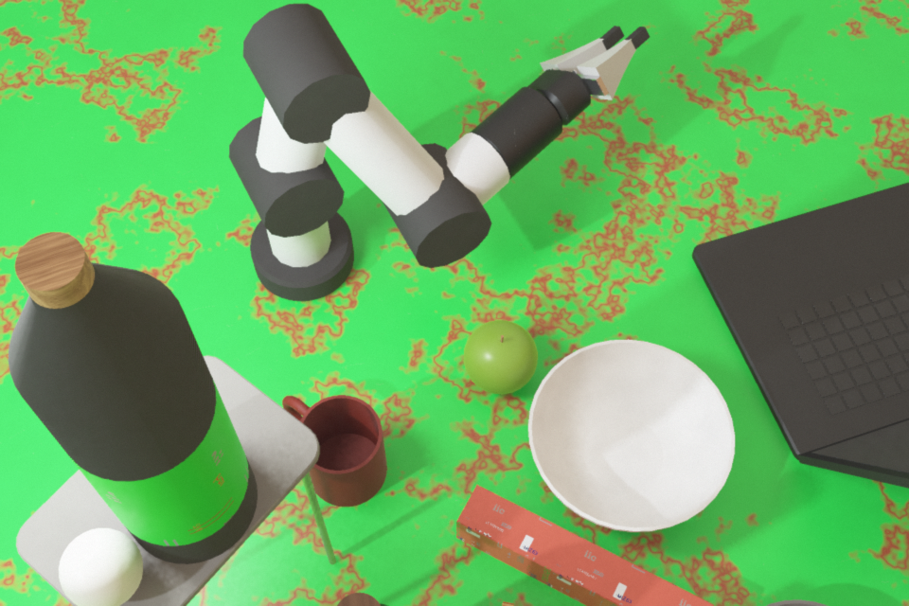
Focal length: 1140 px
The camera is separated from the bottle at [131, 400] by 544 mm.
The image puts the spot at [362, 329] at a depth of 1123 mm.
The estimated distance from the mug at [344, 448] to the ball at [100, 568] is 379 mm.
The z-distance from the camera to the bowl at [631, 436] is 1065 mm.
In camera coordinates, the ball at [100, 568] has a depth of 697 mm.
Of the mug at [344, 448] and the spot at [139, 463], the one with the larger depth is the mug at [344, 448].
